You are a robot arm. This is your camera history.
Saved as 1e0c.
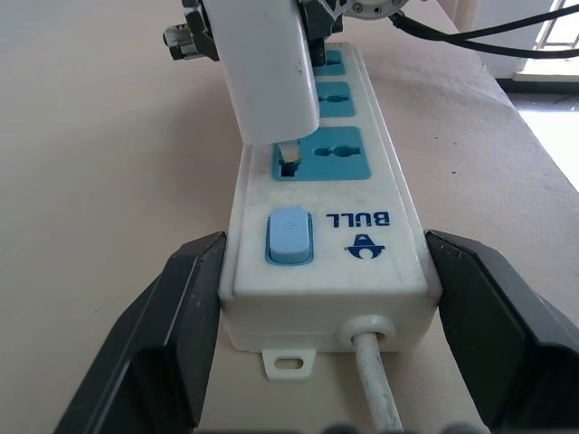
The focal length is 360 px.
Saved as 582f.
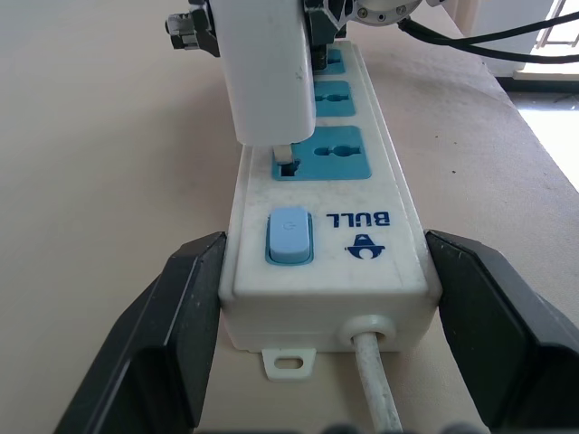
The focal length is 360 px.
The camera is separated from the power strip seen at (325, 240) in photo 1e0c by 4.0 inches.
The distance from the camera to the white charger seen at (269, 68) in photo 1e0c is 3.7 inches.
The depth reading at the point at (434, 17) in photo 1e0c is 11.5 inches.
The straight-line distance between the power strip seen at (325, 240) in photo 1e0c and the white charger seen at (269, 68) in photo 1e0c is 1.9 inches.
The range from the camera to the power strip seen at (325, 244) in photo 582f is 3.9 inches.
